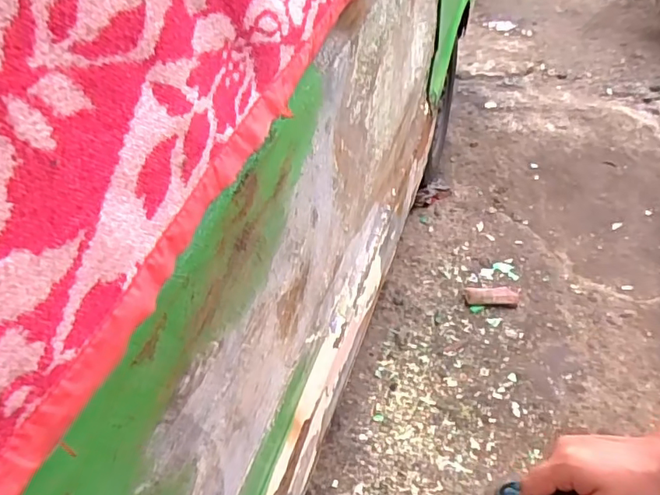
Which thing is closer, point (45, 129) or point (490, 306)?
point (45, 129)

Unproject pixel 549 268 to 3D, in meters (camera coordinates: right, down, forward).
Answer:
(0.646, 0.063, 1.572)

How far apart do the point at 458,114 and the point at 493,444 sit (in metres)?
1.219

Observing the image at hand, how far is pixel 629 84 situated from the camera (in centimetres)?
211.3

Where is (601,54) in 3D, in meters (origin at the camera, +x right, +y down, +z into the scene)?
(1.128, -0.801, 2.224)

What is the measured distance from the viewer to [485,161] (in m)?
1.882

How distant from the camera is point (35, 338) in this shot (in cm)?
23.4

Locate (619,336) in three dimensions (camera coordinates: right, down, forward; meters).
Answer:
(0.758, 0.234, 1.402)

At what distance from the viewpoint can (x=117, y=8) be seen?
0.263m

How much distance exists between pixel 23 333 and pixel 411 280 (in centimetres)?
141.5

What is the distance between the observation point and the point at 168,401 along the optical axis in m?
0.359

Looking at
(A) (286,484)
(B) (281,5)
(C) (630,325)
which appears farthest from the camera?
(C) (630,325)

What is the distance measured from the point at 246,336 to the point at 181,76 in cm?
23.2

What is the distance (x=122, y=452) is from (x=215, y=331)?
0.109m

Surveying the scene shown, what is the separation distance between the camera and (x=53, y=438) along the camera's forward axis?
24.9 centimetres

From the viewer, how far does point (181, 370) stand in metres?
0.368

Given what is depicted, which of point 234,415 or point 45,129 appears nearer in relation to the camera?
point 45,129

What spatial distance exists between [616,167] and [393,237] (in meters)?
1.105

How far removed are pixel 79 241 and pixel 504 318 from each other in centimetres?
137.9

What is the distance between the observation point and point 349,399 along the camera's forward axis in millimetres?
1374

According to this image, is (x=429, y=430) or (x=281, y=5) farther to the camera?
(x=429, y=430)

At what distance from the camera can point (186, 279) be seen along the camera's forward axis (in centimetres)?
35.4

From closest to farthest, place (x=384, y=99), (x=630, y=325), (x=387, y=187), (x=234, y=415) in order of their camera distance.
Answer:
(x=234, y=415), (x=384, y=99), (x=387, y=187), (x=630, y=325)
